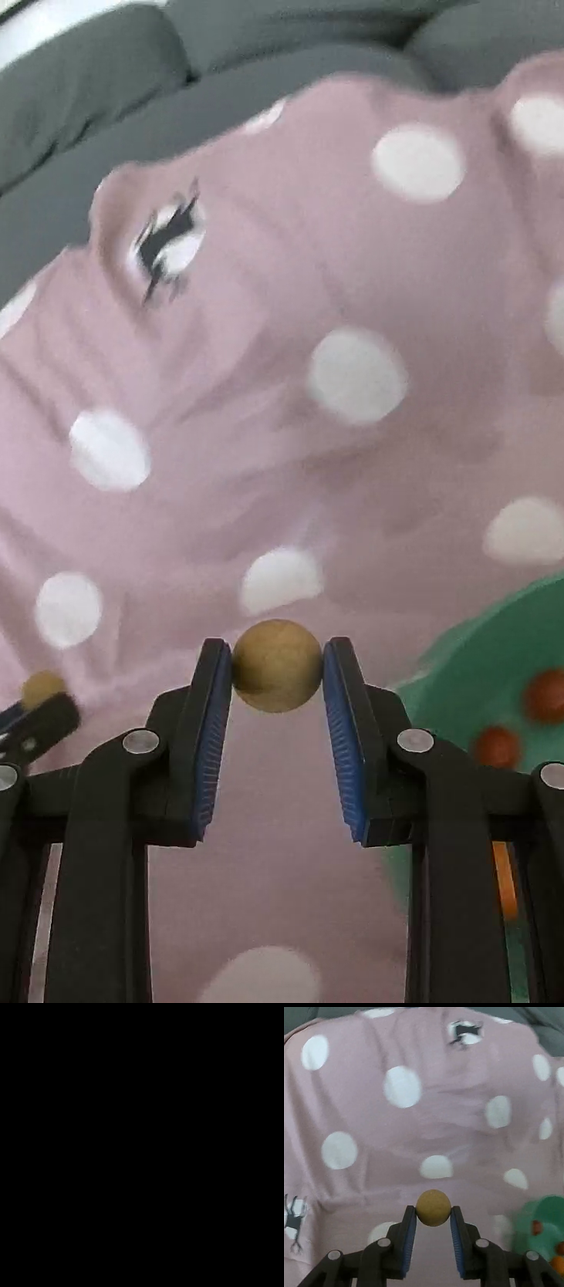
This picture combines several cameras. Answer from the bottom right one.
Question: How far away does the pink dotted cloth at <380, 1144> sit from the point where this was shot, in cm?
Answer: 30.4 cm

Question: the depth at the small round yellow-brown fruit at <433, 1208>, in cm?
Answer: 11.2 cm

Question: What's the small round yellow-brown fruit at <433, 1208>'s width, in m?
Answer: 0.025 m

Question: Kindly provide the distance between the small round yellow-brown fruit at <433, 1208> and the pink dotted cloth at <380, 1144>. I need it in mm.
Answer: 230 mm

